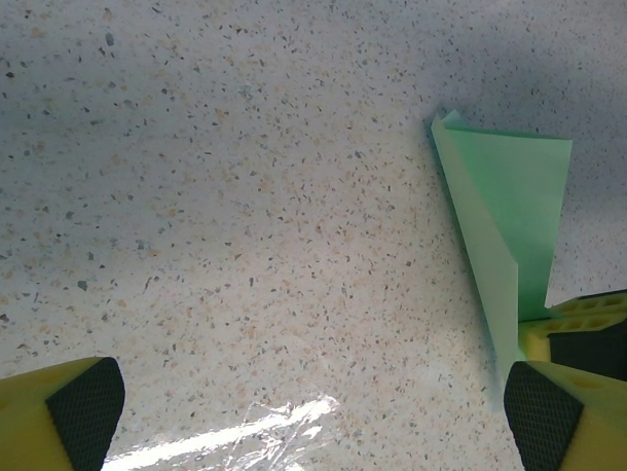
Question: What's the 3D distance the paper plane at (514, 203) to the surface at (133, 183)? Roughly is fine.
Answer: Approx. 24 centimetres.

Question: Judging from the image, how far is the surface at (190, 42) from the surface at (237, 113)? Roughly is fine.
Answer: Approx. 4 centimetres.

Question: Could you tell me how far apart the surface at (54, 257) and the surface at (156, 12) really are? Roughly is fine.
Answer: Approx. 12 centimetres.

